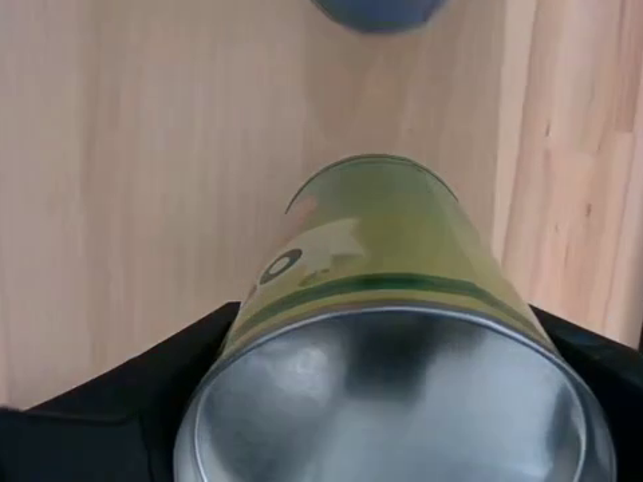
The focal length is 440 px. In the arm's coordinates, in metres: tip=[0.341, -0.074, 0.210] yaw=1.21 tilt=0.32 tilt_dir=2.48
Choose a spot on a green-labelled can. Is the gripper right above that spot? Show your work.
Green-labelled can: at (383, 322)
Spot straight below the gripper: (378, 318)
Gap right in the picture: about -0.008 m
Gap up in the picture: about 0.010 m
Picture right, in the arm's axes = (cos(yaw), sin(yaw)) = (cos(1.21), sin(1.21)) = (0.353, 0.936)
Picture up, in the arm's axes = (-sin(yaw), cos(yaw)) = (-0.936, 0.353)
Move = gap right * picture right + gap up * picture up = -0.008 * (0.353, 0.936) + 0.010 * (-0.936, 0.353) = (-0.012, -0.004) m
Target = tip + move = (0.341, -0.074) + (-0.012, -0.004) = (0.329, -0.078) m
Length of the move = sqrt((-0.012)^2 + (-0.004)^2) = 0.013 m
Lined up (within 0.02 m)? 0.013 < 0.02, so yes
